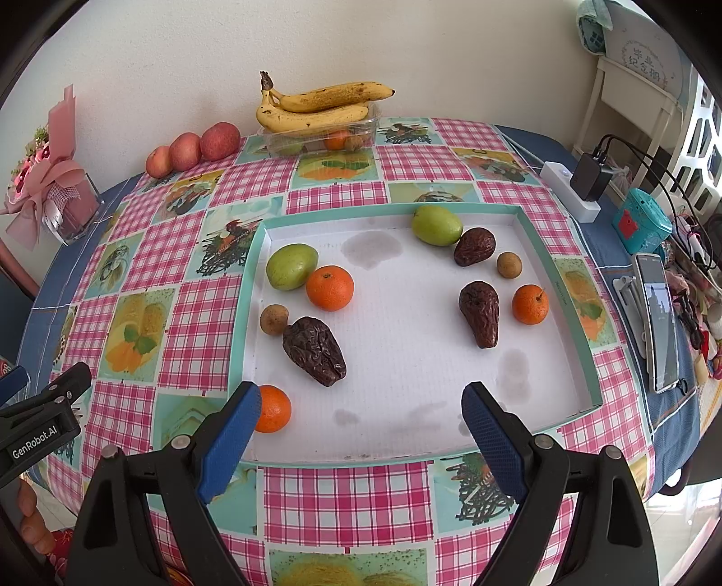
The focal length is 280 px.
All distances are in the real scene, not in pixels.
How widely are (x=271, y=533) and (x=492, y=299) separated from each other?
25.1cm

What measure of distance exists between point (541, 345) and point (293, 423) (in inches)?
8.75

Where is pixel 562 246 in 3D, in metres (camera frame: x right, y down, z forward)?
(0.250, -0.079, 0.270)

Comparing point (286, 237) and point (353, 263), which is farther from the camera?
point (286, 237)

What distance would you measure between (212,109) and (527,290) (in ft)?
2.033

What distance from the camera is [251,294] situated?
0.237m

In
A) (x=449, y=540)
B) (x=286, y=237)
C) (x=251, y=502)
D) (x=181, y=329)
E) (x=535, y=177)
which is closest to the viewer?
(x=449, y=540)

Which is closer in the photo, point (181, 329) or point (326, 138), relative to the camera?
point (181, 329)

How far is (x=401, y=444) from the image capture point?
18.3 centimetres

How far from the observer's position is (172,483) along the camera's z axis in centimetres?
4.8

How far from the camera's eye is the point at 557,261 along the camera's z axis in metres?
0.258

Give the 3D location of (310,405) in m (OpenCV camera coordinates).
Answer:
(-0.038, 0.073, 0.201)

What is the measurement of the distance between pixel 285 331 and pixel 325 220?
132 millimetres

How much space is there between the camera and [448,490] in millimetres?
163

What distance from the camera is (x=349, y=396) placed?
0.203 meters

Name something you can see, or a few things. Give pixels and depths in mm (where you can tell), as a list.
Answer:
- phone (656,315)
- power strip (571,189): 291 mm
- teal box (640,221)

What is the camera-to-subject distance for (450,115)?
44.0 cm

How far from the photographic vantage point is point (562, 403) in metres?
0.183
